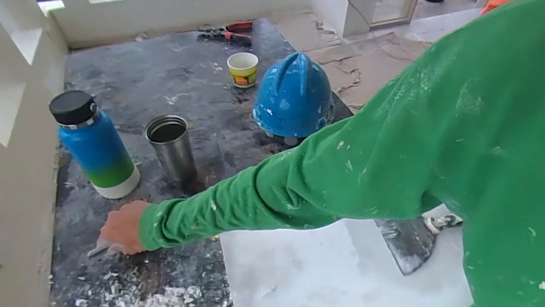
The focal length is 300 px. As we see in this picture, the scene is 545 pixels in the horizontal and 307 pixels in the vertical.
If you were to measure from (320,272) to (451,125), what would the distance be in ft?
1.34

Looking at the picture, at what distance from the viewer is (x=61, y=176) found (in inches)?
27.86

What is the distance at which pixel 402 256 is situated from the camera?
1.851 ft

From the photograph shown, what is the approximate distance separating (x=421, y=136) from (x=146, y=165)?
656mm

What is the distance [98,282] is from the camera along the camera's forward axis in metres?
0.55

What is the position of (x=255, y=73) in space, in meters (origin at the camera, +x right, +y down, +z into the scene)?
(-0.051, -0.245, 0.912)

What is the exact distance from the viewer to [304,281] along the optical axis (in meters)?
0.54

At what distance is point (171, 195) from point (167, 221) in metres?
0.24

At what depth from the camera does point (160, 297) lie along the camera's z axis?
52.2cm

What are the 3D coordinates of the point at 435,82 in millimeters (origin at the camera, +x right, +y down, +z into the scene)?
(118, -52, 217)

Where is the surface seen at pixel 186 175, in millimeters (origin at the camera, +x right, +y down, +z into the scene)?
(-200, 50, 693)

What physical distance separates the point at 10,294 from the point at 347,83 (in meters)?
2.15

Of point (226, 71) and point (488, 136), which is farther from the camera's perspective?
point (226, 71)

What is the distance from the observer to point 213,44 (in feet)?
3.68

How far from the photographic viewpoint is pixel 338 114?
0.86 meters

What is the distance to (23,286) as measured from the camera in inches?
46.32

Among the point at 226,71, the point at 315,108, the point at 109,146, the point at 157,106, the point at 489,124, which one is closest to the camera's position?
the point at 489,124

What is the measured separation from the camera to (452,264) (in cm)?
54.9

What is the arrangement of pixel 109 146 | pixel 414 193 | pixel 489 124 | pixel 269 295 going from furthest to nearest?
pixel 109 146 > pixel 269 295 > pixel 414 193 > pixel 489 124

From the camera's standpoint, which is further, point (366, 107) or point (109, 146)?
point (109, 146)

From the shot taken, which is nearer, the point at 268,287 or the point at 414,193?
the point at 414,193

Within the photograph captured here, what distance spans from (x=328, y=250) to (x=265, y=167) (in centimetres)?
25.0

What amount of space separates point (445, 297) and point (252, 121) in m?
0.59
